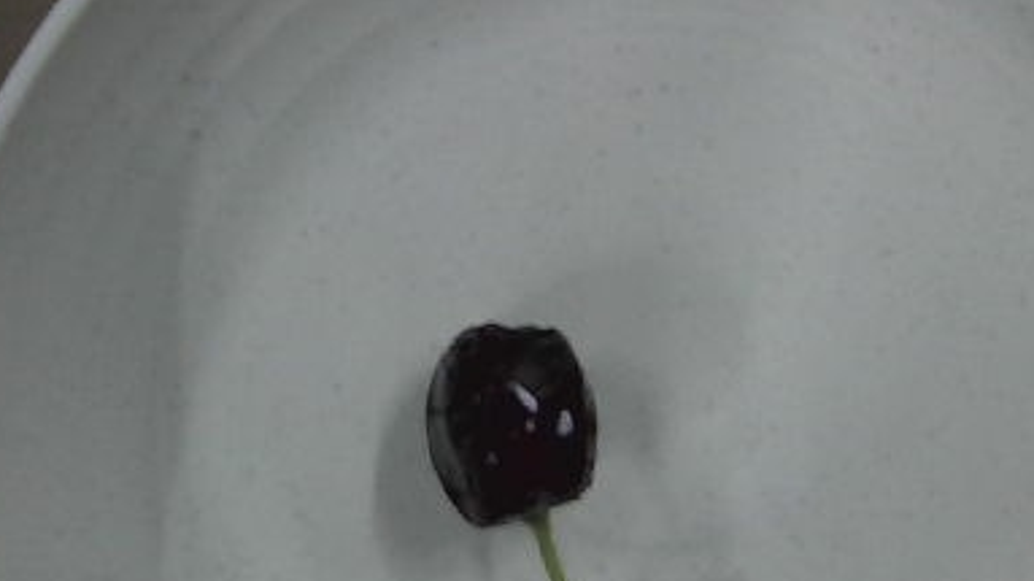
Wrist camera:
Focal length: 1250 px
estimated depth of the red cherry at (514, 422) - 15.9 cm
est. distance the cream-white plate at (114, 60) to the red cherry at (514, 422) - 6.9 cm
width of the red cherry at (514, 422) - 2.2 cm
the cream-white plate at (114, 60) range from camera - 15.9 cm
